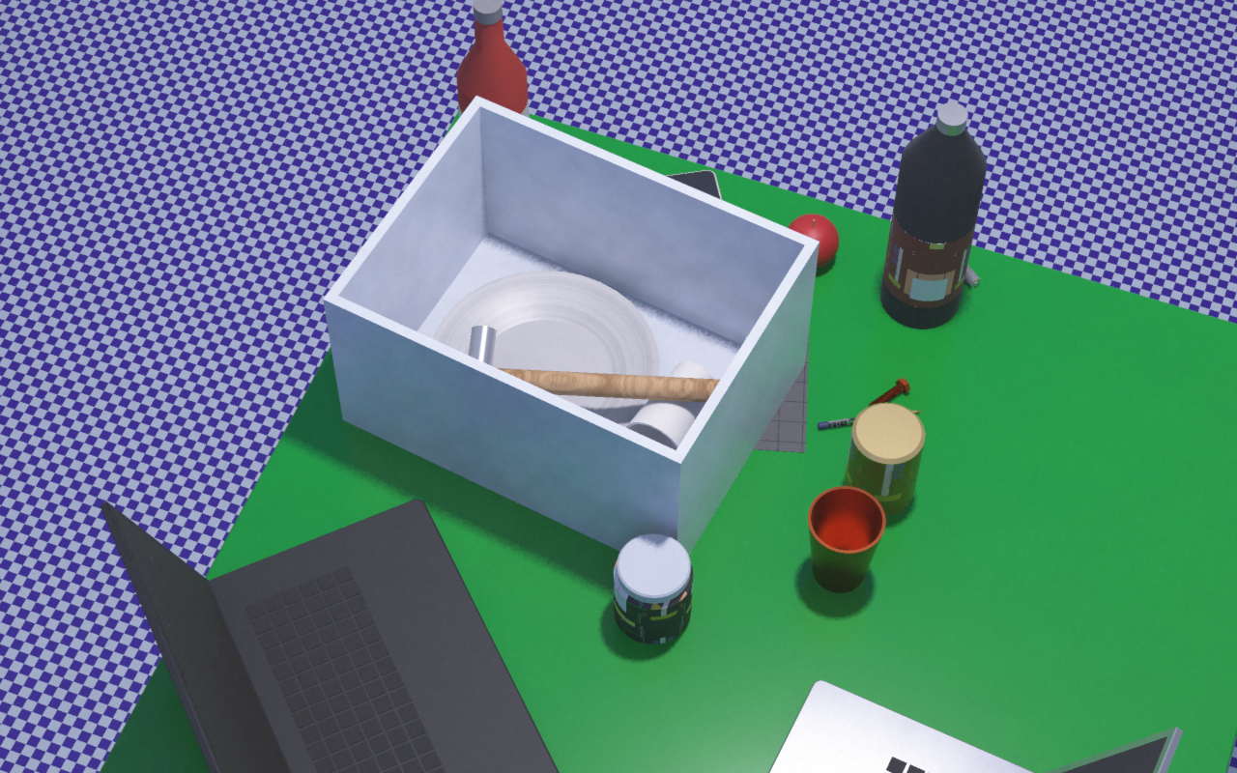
[request] Checking: how far is the jar at pixel (652, 588) from my camera right now?
[reply] 2.39 meters
[request] Do you think the point at (72, 754) or the laptop at pixel (335, 655) is closer to the camera?
[reply] the laptop at pixel (335, 655)
[request] Measure the straight-line distance from the cup at pixel (844, 536) to the bottle at pixel (933, 222).
[reply] 0.34 meters
[request] Please tell me the depth of the point at (475, 307) as seen from the camera.
[reply] 2.67 meters
[request] Range to the point at (563, 311)?
[reply] 2.68 meters
[request] Tell me the distance between the laptop at pixel (335, 655) and the jar at pixel (652, 588).
[reply] 0.33 meters
[request] Distance of the cup at pixel (844, 536) from the lens?
[reply] 2.51 meters
[request] what is distance of the bottle at pixel (933, 222) to the camera
[reply] 2.52 meters
